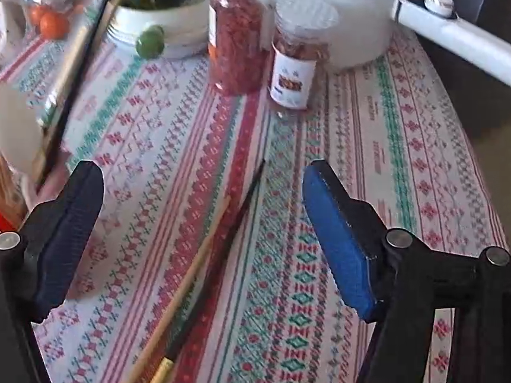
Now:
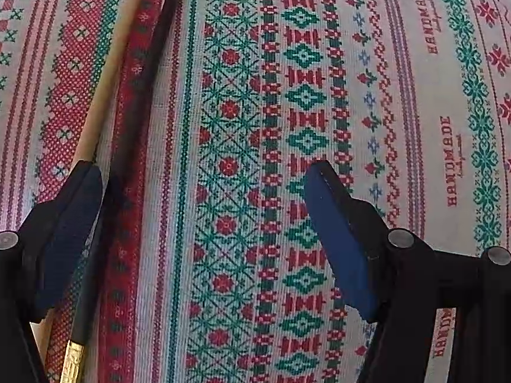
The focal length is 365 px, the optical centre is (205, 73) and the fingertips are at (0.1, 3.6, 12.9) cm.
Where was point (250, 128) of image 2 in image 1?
[276, 268]
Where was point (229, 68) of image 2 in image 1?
[269, 241]
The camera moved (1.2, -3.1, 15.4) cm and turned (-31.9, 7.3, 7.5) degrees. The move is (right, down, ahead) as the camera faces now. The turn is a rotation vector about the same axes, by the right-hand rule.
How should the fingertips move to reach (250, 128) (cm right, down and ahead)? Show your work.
Same point in image 1: (276, 268)
Lens distortion: too large to triangulate
Estimated depth: about 13.7 cm
Right of the camera = (x - centre x) * depth / focal length = (250 - 205) * 13.7 / 365 = 1.7 cm
Down from the camera = (y - centre y) * depth / focal length = (128 - 73) * 13.7 / 365 = 2.1 cm
From the fingertips = (right, down, depth) - fingertips = (1.7, 2.1, 13.7) - (0.1, 3.6, 12.9) = (1.6, -1.5, 0.8) cm
Would the fingertips close on that exact spot? maybe
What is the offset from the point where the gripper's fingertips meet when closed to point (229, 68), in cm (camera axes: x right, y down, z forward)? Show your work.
Same point in image 1: (269, 241)
Lens distortion: too large to triangulate
Estimated depth: about 14.6 cm
Right of the camera = (x - centre x) * depth / focal length = (229 - 205) * 14.6 / 365 = 1.0 cm
Down from the camera = (y - centre y) * depth / focal length = (68 - 73) * 14.6 / 365 = -0.2 cm
From the fingertips = (right, down, depth) - fingertips = (1.0, -0.2, 14.6) - (0.1, 3.6, 12.9) = (0.9, -3.8, 1.7) cm
Would the fingertips close on that exact spot? no
